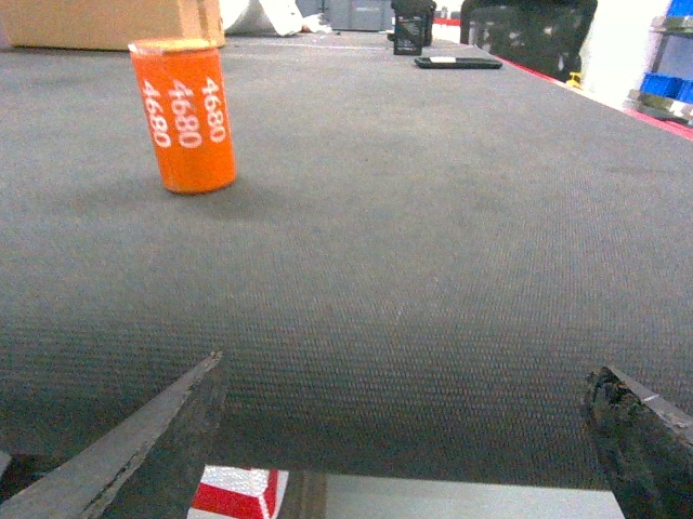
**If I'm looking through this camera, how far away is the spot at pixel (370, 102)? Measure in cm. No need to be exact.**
54

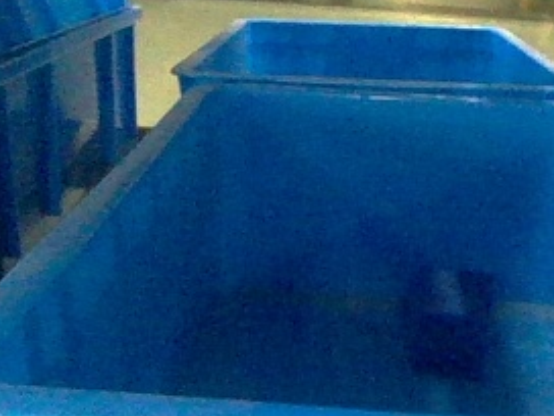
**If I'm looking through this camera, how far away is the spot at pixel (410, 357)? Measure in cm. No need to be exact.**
54

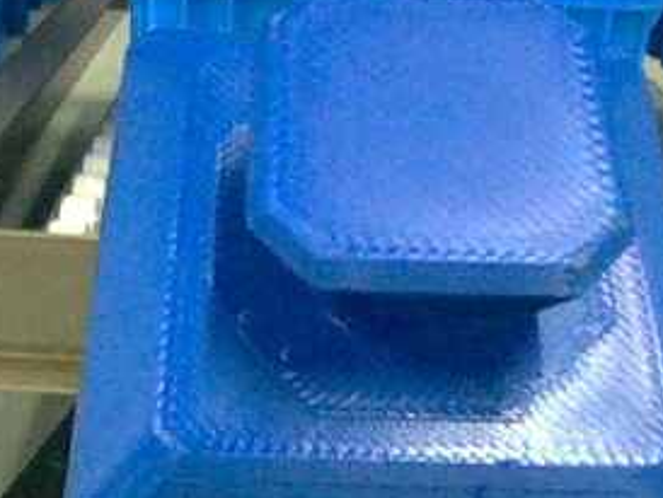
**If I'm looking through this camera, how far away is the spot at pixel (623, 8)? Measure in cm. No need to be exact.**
56

